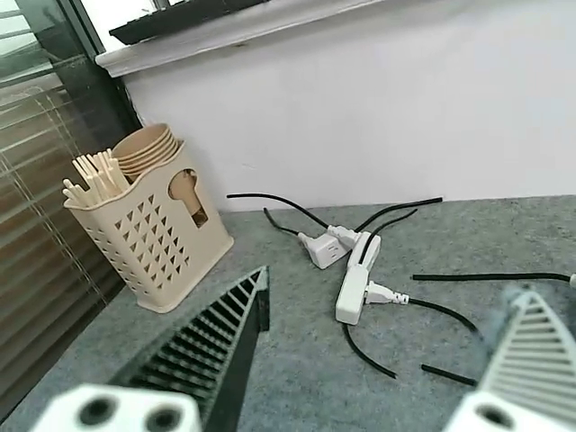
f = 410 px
closest to lens, the small plug at pixel (380, 293) or the beige basket at pixel (148, 238)	the small plug
nearer the camera, the point at (278, 180) or the point at (398, 247)	the point at (398, 247)
the point at (26, 116) depth	469 mm
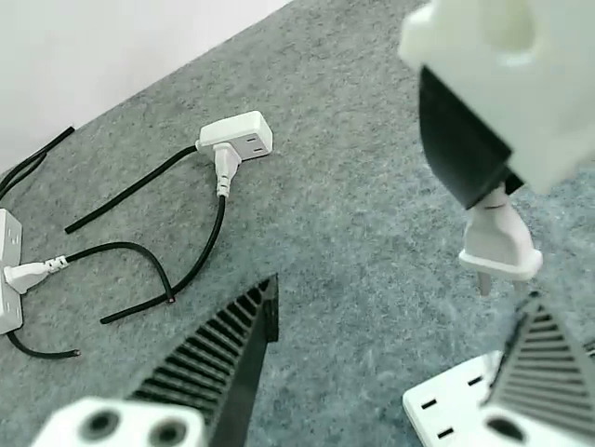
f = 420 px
closest to lens, the white plug at pixel (497, 250) or the white outlet block at pixel (452, 410)	the white plug
nearer the camera, the mated adapter at pixel (243, 139) or the point at (222, 340)	the point at (222, 340)
the point at (313, 49) depth	364 mm
